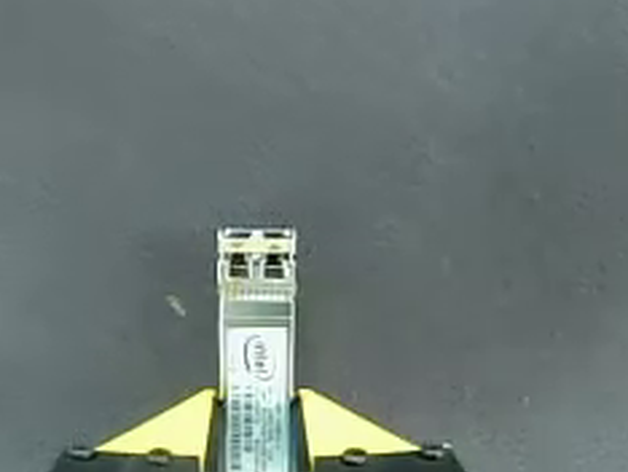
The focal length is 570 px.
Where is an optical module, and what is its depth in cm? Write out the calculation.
Position in the image: (256, 336)
Endpoints: (221, 368), (293, 368)
Size in pixels = 293 - 221 = 72 px
Actual size ~ 1.4 cm
Distance = focal length * actual size / size in pixels = 570 * 1.4 / 72 = 11.1 cm
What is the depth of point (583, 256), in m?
0.106
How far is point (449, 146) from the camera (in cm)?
11.2
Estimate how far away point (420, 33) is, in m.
0.114
